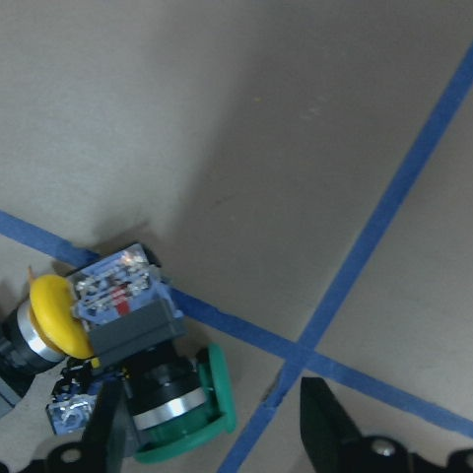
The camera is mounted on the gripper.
Quick check: width of the yellow-capped button @ column 55, row 315? Use a full sentence.
A gripper closing on the yellow-capped button @ column 55, row 315 needs an opening of about 1.5 cm.
Actual length of the yellow-capped button @ column 55, row 315, please. Use a full sentence.
The span of the yellow-capped button @ column 55, row 315 along its longest direction is 3.3 cm.
Estimate the distance that separates the green-capped button @ column 177, row 408 and the yellow-capped button @ column 55, row 315. Use a full sentence.
A string stretched from the green-capped button @ column 177, row 408 to the yellow-capped button @ column 55, row 315 would measure 5.8 cm.
